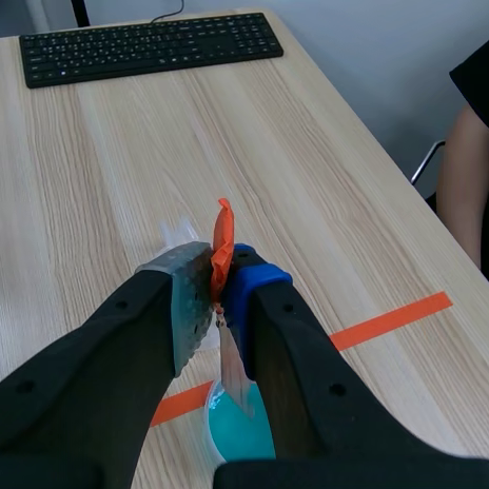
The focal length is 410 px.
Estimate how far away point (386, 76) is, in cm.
84.3
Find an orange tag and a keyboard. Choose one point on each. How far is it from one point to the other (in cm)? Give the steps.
Orange tag: pixel (219, 274), depth ≈ 11.8 cm
Keyboard: pixel (130, 50), depth ≈ 66.6 cm
Gap across the image ≈ 38.7 cm
Depth gap = 66.6 − 11.8 = 54.8 cm
Distance = √(gap across the image² + depth gap²) = √(38.7² + 54.8²) = 67.1 cm
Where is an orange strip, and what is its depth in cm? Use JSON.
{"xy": [191, 399], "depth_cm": 40.0}
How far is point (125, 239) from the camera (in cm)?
49.1
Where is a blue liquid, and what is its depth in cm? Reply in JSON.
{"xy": [242, 437], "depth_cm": 36.9}
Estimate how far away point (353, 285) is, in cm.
49.2
